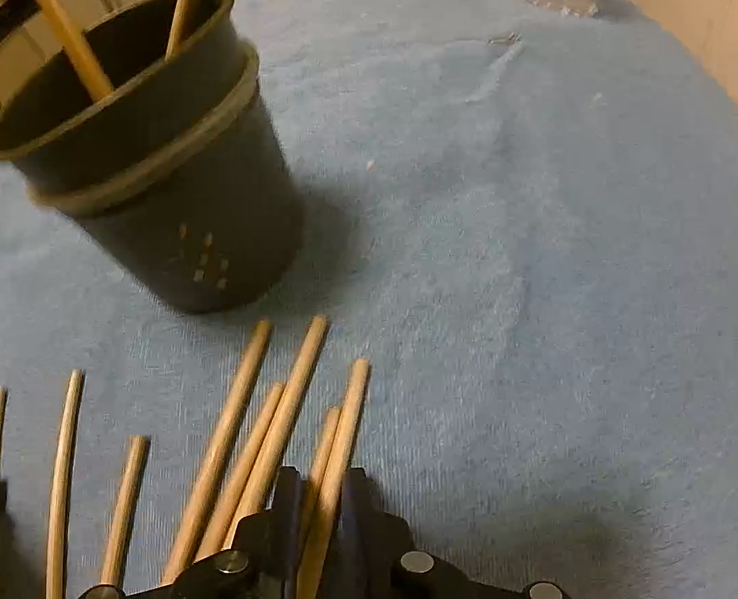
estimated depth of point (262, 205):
12.8 cm.
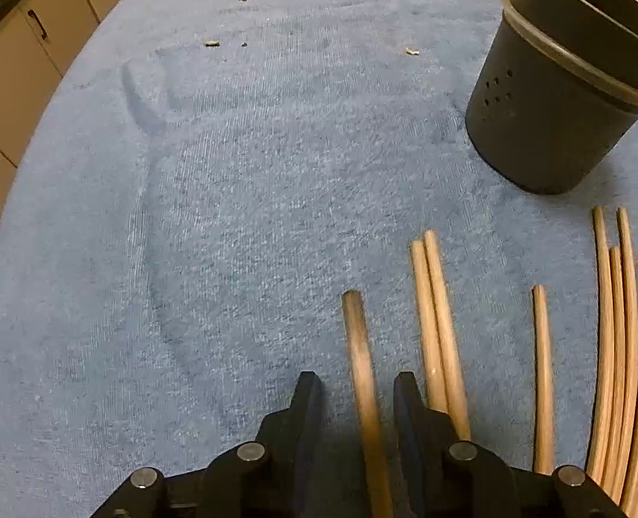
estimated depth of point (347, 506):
10.9 cm.
